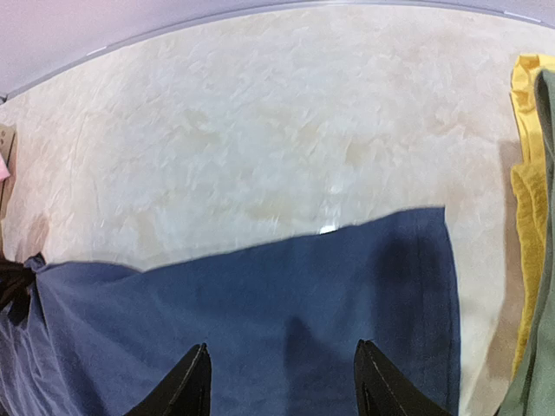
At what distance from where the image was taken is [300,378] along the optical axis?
169 mm

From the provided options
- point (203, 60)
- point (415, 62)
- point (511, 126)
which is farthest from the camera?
point (203, 60)

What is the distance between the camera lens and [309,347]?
17.1 centimetres

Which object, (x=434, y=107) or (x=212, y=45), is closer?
(x=434, y=107)

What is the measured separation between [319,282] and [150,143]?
0.184 metres

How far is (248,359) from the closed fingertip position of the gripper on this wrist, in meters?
0.104

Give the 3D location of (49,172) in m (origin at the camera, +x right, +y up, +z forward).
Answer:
(-0.285, 0.044, 0.290)

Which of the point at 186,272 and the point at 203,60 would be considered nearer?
the point at 186,272

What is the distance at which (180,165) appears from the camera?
0.228 m

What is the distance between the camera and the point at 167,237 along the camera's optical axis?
22.0cm

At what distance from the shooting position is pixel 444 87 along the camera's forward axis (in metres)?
0.178

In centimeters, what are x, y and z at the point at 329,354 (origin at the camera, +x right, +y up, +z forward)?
(3.1, -9.2, 16.7)

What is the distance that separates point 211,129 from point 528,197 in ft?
0.762

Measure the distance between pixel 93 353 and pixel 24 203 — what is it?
24.3 cm

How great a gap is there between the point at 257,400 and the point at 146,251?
14.4cm

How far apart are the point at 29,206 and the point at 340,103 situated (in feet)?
1.293

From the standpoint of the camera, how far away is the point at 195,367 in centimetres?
7.7

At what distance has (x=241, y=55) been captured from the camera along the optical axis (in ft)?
0.756

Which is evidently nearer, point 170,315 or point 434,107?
point 434,107

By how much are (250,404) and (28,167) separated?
1.353ft

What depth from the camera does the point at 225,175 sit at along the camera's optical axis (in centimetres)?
21.5

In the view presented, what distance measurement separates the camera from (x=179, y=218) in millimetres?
220

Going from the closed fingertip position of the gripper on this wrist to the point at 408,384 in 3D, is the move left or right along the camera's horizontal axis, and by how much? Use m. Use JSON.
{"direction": "right", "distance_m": 0.032}

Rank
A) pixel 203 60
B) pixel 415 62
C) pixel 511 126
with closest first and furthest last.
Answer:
1. pixel 511 126
2. pixel 415 62
3. pixel 203 60

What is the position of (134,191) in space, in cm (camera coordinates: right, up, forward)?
(-12.6, 1.3, 23.8)

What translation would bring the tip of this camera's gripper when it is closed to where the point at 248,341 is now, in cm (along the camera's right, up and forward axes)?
(-2.2, -3.8, 9.2)

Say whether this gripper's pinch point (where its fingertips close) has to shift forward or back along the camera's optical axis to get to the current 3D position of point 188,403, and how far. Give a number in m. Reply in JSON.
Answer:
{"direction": "back", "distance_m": 0.024}
